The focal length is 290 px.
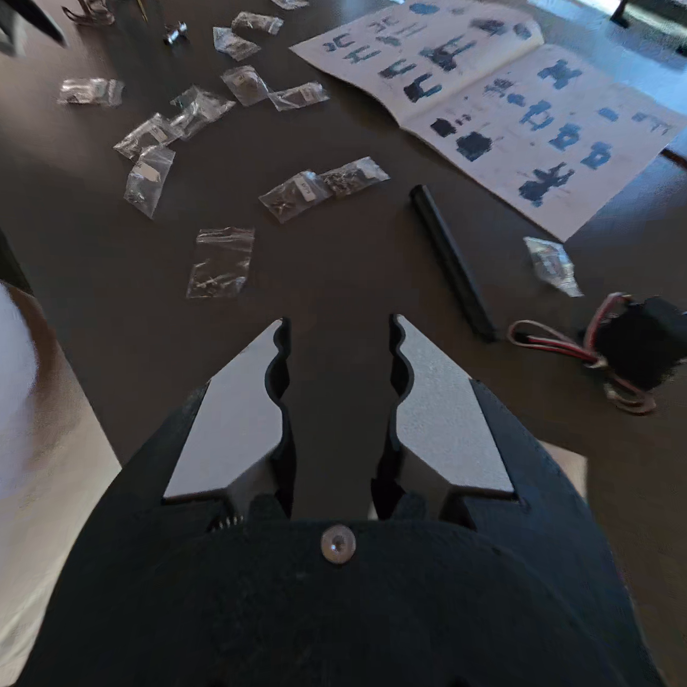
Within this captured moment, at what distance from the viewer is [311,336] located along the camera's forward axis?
221mm

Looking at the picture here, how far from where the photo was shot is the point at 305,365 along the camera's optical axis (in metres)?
0.21

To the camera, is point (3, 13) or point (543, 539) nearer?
point (543, 539)

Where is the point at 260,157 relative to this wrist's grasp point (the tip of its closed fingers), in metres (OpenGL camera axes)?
(-0.083, 0.177, -0.141)

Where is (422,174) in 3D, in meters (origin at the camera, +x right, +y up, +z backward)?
(0.081, 0.172, -0.293)

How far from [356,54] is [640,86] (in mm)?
365

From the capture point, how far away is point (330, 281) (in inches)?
9.46

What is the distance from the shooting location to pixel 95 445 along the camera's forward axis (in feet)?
0.66

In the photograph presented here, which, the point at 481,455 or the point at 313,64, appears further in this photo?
the point at 313,64

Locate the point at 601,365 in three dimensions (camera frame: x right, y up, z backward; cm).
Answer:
(16.3, -1.4, -18.2)

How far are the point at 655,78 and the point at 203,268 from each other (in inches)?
24.03

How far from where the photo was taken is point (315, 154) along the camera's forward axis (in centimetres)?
29.9

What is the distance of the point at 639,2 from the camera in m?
1.40

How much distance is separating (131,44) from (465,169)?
0.45m

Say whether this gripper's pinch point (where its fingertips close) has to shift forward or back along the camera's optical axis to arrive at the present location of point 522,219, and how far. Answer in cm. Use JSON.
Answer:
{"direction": "forward", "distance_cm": 12.2}

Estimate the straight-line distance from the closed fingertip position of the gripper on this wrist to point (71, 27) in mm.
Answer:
575

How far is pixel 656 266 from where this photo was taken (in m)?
0.26

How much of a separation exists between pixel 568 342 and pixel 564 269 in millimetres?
76

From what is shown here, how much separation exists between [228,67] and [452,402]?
0.48 metres

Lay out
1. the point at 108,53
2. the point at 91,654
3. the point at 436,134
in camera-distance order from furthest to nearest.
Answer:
the point at 108,53 > the point at 436,134 > the point at 91,654

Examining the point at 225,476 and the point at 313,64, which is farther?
the point at 313,64

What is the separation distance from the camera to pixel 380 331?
0.23 metres

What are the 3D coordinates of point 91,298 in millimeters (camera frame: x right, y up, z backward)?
(-198, 35, -226)

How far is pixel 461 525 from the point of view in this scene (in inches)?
2.35

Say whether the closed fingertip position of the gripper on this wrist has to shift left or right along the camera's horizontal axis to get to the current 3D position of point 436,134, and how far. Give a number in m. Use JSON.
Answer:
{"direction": "right", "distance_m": 0.103}

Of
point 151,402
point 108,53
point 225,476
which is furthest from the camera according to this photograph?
point 108,53

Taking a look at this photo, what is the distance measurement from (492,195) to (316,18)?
0.38 meters
